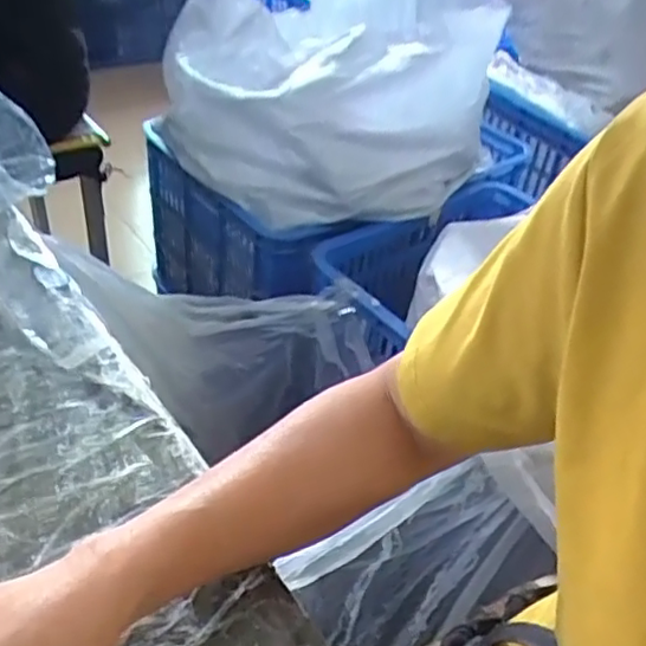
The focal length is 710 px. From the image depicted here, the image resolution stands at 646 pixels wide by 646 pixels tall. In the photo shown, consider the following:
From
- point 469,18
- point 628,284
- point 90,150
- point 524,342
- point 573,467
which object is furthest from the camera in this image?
point 90,150

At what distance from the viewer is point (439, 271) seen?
0.759 m

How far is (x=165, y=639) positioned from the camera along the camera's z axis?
0.359 meters

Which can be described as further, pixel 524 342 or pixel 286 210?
pixel 286 210

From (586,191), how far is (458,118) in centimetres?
74.7

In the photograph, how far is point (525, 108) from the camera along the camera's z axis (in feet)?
5.081

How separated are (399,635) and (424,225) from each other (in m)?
0.581

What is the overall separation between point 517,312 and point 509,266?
21mm

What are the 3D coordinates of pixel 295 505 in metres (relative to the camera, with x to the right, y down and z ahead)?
(-0.014, 0.094, 0.363)

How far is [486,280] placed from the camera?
0.340 m

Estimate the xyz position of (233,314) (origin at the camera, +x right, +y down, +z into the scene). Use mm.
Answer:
(-108, -10, 869)

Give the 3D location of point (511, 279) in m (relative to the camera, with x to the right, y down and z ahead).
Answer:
(0.083, -0.019, 0.311)

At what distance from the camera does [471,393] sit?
1.112ft

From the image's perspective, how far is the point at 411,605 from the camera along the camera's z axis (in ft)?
2.484

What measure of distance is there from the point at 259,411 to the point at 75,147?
1.764 feet

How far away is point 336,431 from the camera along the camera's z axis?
0.389m

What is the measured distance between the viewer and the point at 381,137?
0.953 metres

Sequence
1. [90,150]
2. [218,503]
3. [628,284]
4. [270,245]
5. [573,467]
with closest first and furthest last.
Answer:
[628,284]
[573,467]
[218,503]
[270,245]
[90,150]

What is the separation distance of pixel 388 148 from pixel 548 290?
695 mm

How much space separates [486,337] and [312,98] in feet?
2.349

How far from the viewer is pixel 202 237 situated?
3.844 feet

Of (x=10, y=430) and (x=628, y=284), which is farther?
(x=10, y=430)

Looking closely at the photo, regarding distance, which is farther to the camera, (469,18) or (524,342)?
(469,18)
